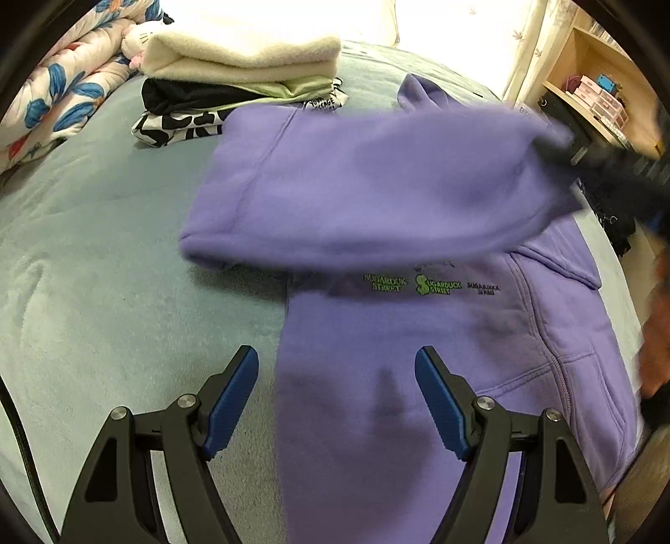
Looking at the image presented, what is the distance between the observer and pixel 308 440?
0.123 meters

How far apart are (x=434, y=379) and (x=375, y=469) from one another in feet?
0.239

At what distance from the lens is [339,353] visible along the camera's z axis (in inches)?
5.90

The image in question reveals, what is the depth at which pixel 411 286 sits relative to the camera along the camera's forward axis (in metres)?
0.188

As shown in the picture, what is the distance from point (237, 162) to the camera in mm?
128

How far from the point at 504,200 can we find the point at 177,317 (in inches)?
8.33

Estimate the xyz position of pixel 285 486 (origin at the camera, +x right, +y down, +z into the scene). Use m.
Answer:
(-0.027, 0.111, 0.109)

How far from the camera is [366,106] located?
356 mm

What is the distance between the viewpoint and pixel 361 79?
420 mm

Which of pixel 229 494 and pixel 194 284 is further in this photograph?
pixel 194 284

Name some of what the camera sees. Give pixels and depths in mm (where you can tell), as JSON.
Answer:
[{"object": "grey-blue bed cover", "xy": [104, 271]}, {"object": "purple zip hoodie", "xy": [419, 334], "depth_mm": 166}, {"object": "floral quilt", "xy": [54, 91]}]

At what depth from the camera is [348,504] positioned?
10.4cm

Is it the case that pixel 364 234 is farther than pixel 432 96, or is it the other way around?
pixel 432 96

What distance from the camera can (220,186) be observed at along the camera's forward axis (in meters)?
0.126

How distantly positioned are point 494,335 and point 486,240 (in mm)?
105

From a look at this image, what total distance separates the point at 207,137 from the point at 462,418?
37.0 centimetres

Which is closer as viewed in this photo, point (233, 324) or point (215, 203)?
point (215, 203)

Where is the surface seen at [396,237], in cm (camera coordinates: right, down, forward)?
(2.9, -2.2, 11.6)
